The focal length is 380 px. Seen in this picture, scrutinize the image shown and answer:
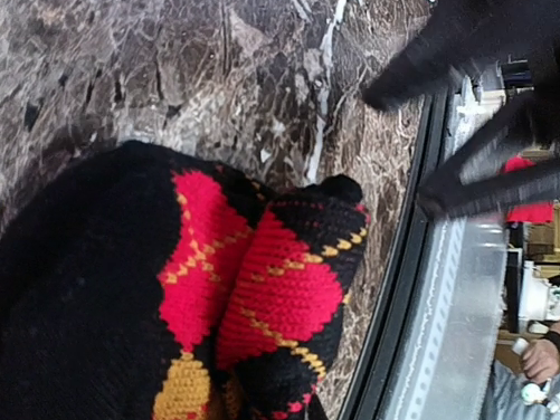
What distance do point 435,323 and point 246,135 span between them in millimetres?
204

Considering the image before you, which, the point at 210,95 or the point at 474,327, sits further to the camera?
the point at 474,327

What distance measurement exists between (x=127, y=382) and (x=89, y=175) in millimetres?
35

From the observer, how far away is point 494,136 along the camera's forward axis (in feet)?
0.35

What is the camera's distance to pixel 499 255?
1.689ft

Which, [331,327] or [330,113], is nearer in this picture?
[331,327]

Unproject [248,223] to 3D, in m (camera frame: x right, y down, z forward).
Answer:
(-0.007, 0.003, 0.089)

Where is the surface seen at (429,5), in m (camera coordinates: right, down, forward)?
(0.124, -0.168, 0.269)

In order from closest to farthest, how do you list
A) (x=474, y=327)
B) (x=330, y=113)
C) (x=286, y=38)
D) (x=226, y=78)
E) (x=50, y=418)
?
(x=50, y=418), (x=226, y=78), (x=286, y=38), (x=330, y=113), (x=474, y=327)

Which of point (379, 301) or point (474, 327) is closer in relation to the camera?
point (379, 301)

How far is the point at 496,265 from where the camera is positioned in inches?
19.79

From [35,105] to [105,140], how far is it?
17 millimetres

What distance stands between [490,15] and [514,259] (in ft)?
2.32

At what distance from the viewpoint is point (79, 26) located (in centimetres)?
6.6

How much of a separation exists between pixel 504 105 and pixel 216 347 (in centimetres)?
11.7

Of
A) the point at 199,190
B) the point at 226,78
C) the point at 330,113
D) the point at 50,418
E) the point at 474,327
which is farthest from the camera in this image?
the point at 474,327

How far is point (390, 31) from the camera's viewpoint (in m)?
0.19

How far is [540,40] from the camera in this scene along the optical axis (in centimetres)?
6.2

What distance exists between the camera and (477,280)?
1.203 feet

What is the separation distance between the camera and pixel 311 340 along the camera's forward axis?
78mm

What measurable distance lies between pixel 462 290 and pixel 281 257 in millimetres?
285

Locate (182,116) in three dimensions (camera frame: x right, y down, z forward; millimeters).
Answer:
(-23, -22, 89)

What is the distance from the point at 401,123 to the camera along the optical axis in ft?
0.65
